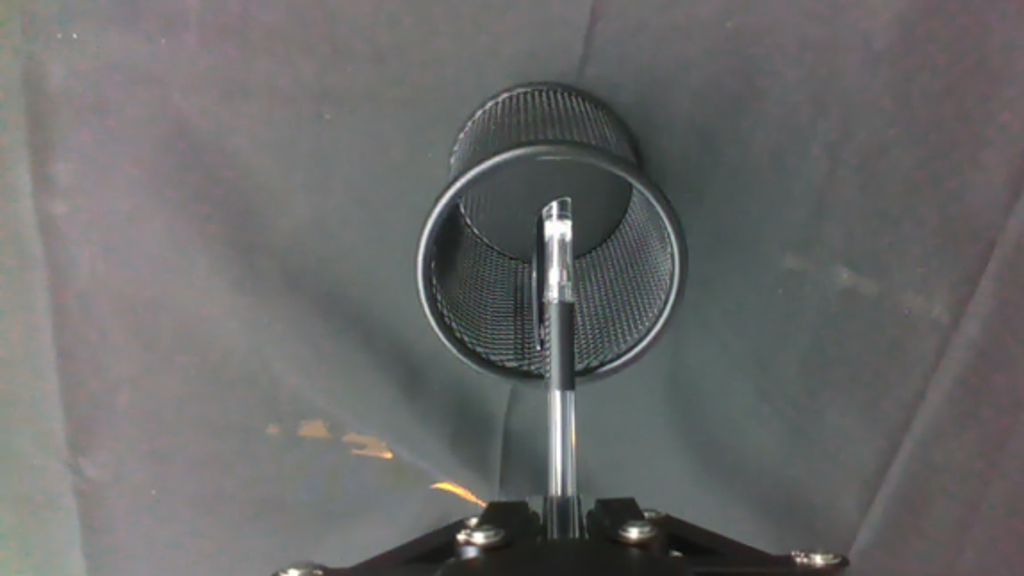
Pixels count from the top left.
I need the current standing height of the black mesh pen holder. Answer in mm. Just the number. 95
